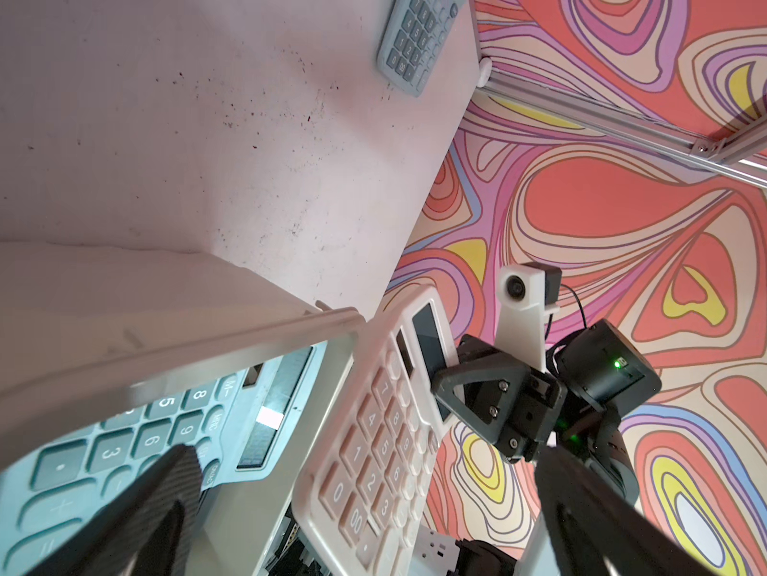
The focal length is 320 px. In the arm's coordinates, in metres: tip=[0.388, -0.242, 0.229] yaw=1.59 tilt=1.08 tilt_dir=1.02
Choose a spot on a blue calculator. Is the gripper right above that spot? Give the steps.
Blue calculator: pixel (235, 416)
Spot straight below the gripper: (211, 333)
Offset right in the image ~ -0.018 m (measured in the arm's xy plane; from this camera angle, the point appears right of the landing spot)
Offset up in the image ~ -0.108 m
Image right, in the arm's axes = (cos(yaw), sin(yaw)) = (cos(1.59), sin(1.59)) = (-0.019, 1.000)
Image up, in the arm's axes = (-sin(yaw), cos(yaw)) = (-1.000, -0.019)
Move = offset right * image right + offset up * image up = -0.018 * (-0.019, 1.000) + (-0.108) * (-1.000, -0.019) = (0.108, -0.016) m
Goal = tip + move = (0.388, -0.242) + (0.108, -0.016) = (0.496, -0.258) m
Distance to move = sqrt(0.108**2 + (-0.016)**2) = 0.109 m
Lined up (within 0.02 m)? 0.109 >= 0.02, so no
